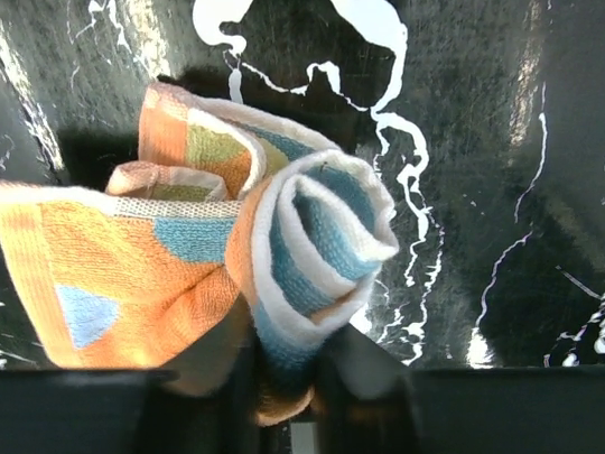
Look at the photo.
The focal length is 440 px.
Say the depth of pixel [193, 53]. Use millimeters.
About 139 millimeters.
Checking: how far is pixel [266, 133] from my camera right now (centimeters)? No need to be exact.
It's about 14 centimeters away.
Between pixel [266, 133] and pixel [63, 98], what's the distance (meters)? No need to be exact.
About 0.07 meters.
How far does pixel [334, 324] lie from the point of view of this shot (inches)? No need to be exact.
Maybe 4 inches.
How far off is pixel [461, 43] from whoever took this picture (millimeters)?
It's 136 millimeters away.
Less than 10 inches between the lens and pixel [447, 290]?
yes
